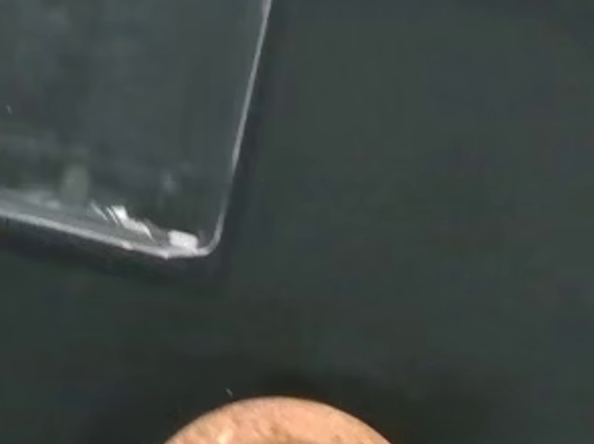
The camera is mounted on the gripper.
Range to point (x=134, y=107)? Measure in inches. The camera is separated from point (x=134, y=107) by 13.3 in.
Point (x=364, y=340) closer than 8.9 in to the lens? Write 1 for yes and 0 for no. 0
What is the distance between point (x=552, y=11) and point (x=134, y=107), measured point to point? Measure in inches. The direct distance between point (x=552, y=11) and point (x=134, y=107) works out to 5.1 in.
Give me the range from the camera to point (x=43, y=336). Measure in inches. In this image, the depth of point (x=43, y=336) is roughly 12.4 in.
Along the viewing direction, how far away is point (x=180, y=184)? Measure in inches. Point (x=180, y=184) has a depth from the camera of 13.2 in.
